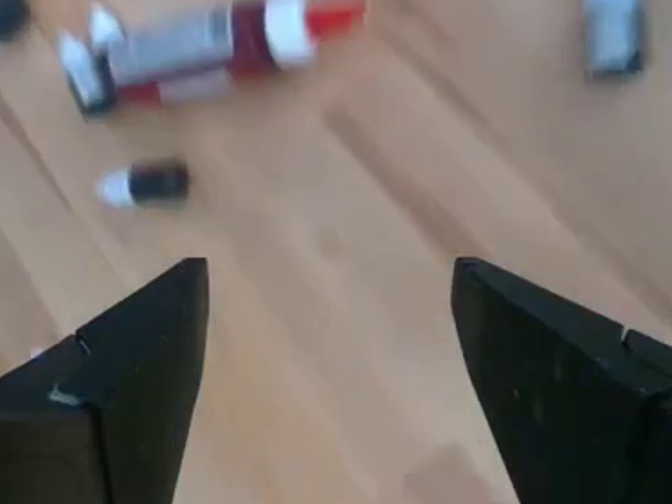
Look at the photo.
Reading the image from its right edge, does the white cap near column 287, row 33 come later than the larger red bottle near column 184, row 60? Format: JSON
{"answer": "no"}
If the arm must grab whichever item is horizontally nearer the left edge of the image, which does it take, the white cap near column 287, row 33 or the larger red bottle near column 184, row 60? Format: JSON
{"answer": "the larger red bottle"}
